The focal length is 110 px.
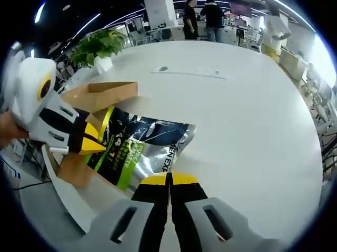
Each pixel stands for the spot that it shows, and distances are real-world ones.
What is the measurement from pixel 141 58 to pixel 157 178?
26.20 inches

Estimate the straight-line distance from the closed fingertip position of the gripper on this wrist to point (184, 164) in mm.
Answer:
64

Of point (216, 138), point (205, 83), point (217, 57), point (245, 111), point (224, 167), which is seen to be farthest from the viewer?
point (217, 57)

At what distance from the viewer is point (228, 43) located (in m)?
1.85

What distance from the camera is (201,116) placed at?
0.794 feet

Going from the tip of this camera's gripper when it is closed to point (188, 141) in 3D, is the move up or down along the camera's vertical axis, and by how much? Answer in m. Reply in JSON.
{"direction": "up", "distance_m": 0.033}

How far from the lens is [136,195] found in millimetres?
66

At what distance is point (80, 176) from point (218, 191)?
0.889 ft

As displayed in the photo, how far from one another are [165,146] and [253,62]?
634 millimetres

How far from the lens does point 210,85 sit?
306 mm

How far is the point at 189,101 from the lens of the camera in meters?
0.28

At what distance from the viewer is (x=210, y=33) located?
5.637 feet

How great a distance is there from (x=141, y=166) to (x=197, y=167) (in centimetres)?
9.7

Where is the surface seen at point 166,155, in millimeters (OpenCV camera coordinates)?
(-2, 41, 139)

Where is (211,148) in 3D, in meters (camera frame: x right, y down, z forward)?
(0.080, 0.046, 0.195)

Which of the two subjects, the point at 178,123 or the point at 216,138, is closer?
the point at 178,123

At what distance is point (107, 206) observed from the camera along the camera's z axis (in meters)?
0.15

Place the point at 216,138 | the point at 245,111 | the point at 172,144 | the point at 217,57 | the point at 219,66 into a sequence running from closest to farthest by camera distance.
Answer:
the point at 172,144
the point at 216,138
the point at 245,111
the point at 219,66
the point at 217,57

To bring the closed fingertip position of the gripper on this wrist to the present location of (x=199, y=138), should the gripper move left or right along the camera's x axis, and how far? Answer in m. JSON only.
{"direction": "right", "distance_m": 0.048}

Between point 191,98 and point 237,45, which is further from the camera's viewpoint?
point 237,45

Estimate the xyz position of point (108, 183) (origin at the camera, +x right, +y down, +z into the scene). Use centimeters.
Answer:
(-12.4, 12.2, 18.1)

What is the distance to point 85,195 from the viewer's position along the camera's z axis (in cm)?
16.1

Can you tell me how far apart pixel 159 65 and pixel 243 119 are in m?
0.41

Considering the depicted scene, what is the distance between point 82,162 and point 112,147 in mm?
97

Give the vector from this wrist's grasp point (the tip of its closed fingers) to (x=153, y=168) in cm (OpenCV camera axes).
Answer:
(-3.2, 0.3, 0.7)

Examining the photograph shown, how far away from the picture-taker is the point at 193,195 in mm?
66

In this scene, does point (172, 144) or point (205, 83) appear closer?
point (172, 144)
